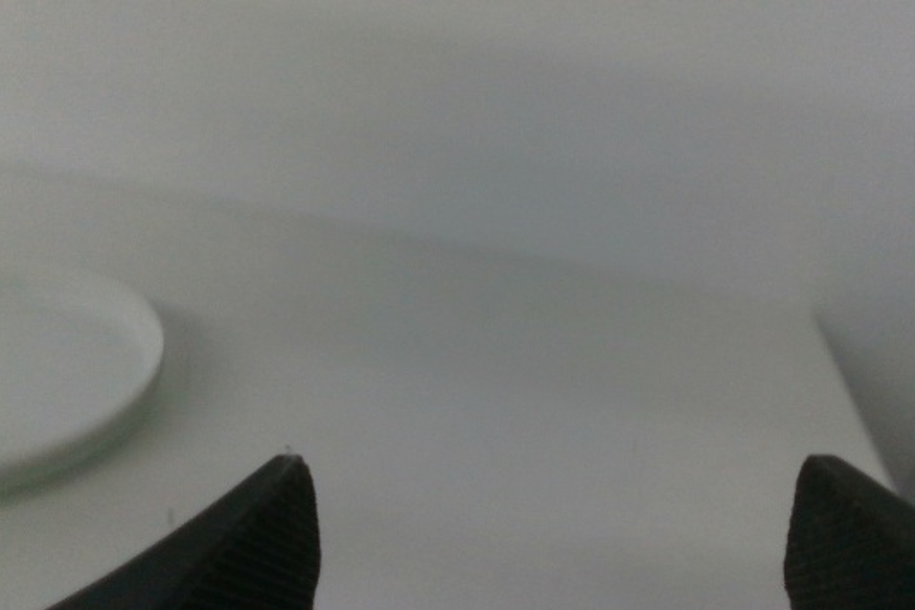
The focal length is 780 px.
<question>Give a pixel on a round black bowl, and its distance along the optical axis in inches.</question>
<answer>not found</answer>
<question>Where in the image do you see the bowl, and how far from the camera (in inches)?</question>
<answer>(40, 387), 15.7 in</answer>
